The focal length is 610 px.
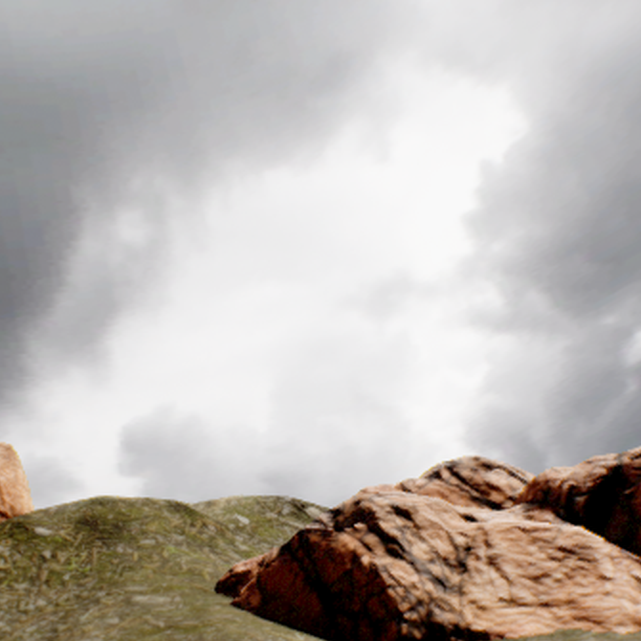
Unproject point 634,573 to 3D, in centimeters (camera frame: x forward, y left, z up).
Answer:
(2085, -1065, -886)

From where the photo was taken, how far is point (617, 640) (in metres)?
17.0

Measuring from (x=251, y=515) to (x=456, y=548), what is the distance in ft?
79.5

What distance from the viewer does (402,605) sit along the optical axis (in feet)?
67.7

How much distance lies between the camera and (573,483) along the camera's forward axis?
28.0 meters

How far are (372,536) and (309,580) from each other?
322 cm

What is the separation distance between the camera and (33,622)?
26127 mm

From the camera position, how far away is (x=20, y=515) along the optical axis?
134 feet

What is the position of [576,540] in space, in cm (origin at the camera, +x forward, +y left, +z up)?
(2317, -966, -861)

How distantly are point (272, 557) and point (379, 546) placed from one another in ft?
17.3

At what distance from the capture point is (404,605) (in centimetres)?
2065

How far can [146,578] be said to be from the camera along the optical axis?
1184 inches

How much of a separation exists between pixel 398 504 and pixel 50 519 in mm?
27684

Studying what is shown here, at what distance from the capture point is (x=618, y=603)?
1879 centimetres

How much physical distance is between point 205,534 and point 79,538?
8319mm

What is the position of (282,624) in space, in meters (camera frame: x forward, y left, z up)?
(22.36, 1.50, -12.15)

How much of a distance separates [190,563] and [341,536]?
12535 mm

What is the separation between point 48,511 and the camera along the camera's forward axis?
43.0 metres

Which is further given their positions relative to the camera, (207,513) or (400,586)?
(207,513)
